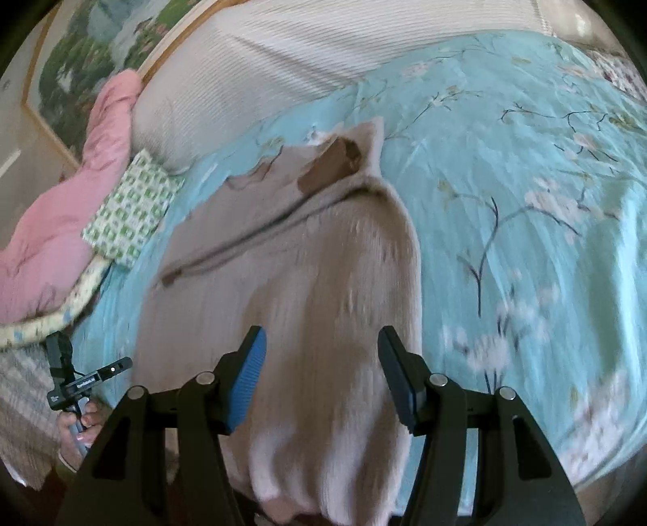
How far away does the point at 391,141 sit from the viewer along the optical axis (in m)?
0.287

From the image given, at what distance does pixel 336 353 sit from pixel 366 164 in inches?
7.32

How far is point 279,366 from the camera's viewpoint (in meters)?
0.184

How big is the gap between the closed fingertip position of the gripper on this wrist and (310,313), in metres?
0.068

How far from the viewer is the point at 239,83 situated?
1.612 ft

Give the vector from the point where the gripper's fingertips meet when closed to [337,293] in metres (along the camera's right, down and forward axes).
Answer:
(0.011, -0.018, 0.058)

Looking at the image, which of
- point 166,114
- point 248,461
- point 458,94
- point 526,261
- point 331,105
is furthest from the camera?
point 166,114

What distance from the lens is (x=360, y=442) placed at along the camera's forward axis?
0.370 ft

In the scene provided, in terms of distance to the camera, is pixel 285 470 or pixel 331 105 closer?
pixel 285 470

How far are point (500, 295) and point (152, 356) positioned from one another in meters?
0.440

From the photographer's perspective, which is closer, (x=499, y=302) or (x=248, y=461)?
(x=499, y=302)

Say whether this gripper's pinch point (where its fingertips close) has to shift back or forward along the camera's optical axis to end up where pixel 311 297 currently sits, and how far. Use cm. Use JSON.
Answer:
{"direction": "forward", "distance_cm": 7.6}

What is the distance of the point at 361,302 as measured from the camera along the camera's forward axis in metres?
0.164

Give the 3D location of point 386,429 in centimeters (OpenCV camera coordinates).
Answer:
(3.5, 8.5, 11.0)

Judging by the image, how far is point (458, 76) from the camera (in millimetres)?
290

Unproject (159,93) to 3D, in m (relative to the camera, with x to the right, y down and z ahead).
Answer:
(-0.481, -0.524, 0.489)

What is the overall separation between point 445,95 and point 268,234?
13.22 inches

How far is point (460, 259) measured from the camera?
14.8 centimetres

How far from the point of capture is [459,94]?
0.260 metres

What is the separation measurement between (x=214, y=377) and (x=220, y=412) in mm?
14

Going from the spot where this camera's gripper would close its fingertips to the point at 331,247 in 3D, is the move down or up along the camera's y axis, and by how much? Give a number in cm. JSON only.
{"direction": "up", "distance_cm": 5.6}

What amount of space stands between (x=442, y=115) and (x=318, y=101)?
36.0 cm

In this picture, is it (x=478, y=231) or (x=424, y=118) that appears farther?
(x=424, y=118)

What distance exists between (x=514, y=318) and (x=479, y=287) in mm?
31

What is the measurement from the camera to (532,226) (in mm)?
124

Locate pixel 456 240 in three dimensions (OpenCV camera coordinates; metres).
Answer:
(0.095, -0.020, 0.157)

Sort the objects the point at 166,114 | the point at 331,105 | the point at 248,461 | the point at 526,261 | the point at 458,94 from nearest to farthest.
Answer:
the point at 526,261 < the point at 248,461 < the point at 458,94 < the point at 331,105 < the point at 166,114
